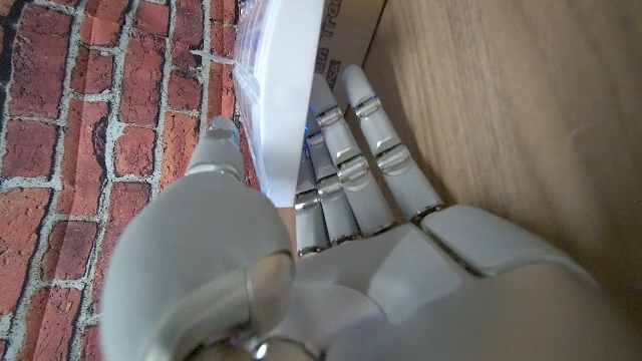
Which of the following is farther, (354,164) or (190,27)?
(190,27)

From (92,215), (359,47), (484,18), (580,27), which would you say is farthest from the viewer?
(92,215)

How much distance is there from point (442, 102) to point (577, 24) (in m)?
0.049

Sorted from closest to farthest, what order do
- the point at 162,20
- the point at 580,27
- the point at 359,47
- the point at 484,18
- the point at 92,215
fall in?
the point at 580,27 < the point at 484,18 < the point at 359,47 < the point at 92,215 < the point at 162,20

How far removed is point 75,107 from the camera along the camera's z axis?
0.386 meters

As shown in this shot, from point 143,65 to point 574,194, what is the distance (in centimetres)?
59.7

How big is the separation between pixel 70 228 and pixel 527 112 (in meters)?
0.552

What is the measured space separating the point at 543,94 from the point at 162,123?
517 millimetres

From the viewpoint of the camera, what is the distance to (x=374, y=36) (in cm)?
17.2

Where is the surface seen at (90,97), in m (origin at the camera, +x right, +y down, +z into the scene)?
(-0.399, -0.144, 0.395)

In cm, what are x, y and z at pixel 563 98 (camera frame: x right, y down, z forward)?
(8.6, -2.8, 7.7)

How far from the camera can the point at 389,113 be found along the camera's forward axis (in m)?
0.157

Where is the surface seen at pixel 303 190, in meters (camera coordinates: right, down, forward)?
(-0.007, 0.002, 0.117)

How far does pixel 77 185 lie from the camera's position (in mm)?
373

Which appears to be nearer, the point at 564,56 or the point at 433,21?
the point at 564,56

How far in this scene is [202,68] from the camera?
1.602 feet

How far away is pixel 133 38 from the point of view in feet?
1.451

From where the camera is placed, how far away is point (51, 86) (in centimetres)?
37.4

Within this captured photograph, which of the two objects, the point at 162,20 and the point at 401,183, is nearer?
the point at 401,183

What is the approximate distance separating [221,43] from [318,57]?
46.8cm

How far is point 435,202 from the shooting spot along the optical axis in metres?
0.093

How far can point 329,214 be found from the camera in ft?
0.356

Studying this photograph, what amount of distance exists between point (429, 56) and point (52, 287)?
536 millimetres
